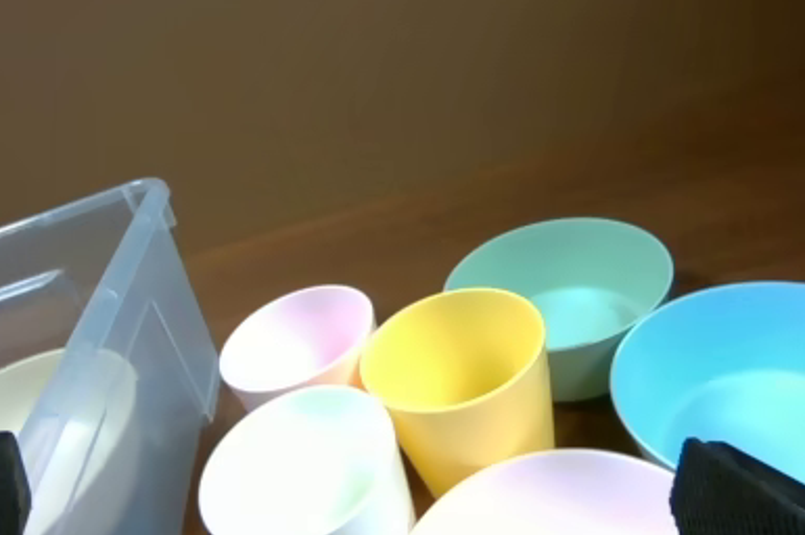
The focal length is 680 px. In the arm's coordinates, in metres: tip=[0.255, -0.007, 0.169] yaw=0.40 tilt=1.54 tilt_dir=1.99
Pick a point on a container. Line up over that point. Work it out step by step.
Container: pixel (19, 366)
Spot straight below the gripper: below the image
Offset right in the image ≈ -0.271 m
Offset up in the image ≈ 0.263 m
Image right, in the arm's axes = (cos(yaw), sin(yaw)) = (cos(0.40), sin(0.40)) = (0.921, 0.389)
Image up, in the arm's axes = (-sin(yaw), cos(yaw)) = (-0.389, 0.921)
Move = offset right × image right + offset up × image up = -0.271 × (0.921, 0.389) + 0.263 × (-0.389, 0.921) = (-0.352, 0.137) m
Goal = tip + move = (0.255, -0.007) + (-0.352, 0.137) = (-0.097, 0.130) m
Length of the move = √((-0.352)² + 0.137²) = 0.378 m
Lined up before the move (within 0.02 m)? 0.378 ≥ 0.02, so no
